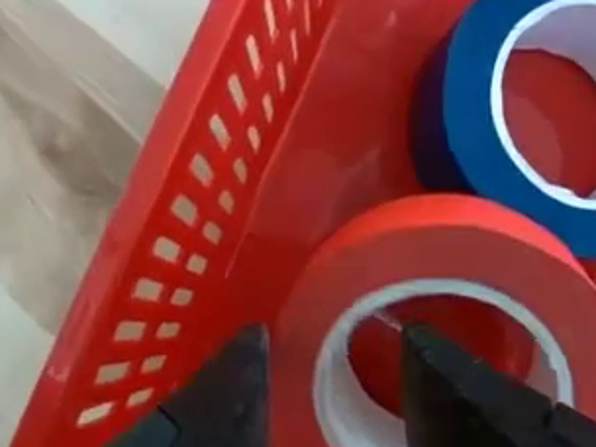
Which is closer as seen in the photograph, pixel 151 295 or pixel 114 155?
pixel 151 295

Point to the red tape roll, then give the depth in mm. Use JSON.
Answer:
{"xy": [457, 251], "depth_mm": 104}

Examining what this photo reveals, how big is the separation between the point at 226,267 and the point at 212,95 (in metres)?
0.059

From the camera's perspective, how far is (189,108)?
0.272 ft

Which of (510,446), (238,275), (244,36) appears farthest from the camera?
(238,275)

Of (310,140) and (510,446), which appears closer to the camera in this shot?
(510,446)

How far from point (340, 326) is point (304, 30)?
6.0 cm

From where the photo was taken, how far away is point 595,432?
6.9cm

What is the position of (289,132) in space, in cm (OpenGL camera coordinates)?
(-0.2, 2.1, -14.6)

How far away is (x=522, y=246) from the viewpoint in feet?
0.336

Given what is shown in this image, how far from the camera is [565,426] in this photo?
0.070m

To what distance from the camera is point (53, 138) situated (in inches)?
5.64

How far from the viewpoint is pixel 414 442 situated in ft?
0.315

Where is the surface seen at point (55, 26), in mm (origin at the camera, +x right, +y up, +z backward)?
(-55, 45, -146)

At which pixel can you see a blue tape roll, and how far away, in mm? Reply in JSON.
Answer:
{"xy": [585, 97], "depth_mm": 150}

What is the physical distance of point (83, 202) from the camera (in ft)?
0.466

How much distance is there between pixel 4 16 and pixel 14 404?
87 millimetres

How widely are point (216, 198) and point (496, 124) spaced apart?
5.5 centimetres

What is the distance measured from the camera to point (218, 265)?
133 mm
